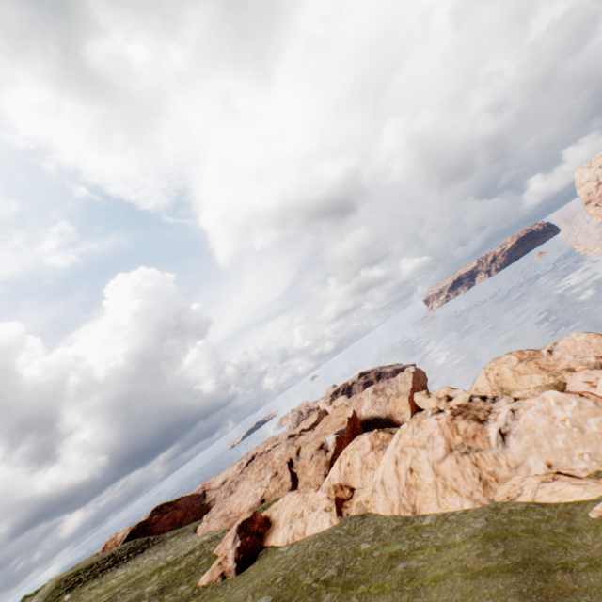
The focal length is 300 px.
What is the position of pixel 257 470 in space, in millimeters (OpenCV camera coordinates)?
(-10671, 41423, 73438)

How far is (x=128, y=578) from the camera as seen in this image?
41.5 metres

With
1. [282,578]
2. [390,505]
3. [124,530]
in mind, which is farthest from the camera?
[124,530]

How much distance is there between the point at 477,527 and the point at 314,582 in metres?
10.2

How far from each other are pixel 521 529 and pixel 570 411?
9.10m

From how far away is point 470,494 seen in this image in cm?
2044

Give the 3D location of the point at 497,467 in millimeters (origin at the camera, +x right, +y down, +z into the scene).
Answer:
(13367, 11316, 20516)

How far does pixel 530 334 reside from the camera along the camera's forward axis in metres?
74.5

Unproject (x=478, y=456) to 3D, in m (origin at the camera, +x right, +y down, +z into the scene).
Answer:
(12.67, 11.13, 21.52)

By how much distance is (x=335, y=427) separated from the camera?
64688 millimetres

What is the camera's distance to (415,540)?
18891 mm

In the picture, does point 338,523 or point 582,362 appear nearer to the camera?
point 338,523

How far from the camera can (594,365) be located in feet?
107

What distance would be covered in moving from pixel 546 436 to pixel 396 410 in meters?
55.1

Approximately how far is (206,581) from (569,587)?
3176 centimetres

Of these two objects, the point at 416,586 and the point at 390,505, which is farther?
the point at 390,505

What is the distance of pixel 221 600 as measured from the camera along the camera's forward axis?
22.7 m

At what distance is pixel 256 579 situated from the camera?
74.8ft

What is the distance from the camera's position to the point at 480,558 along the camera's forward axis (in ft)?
44.5

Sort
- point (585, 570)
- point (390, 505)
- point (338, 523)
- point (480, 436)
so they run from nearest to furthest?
point (585, 570) < point (480, 436) < point (390, 505) < point (338, 523)

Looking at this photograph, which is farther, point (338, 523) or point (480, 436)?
point (338, 523)

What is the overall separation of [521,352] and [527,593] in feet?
139

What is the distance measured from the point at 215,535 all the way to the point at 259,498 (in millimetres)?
10554
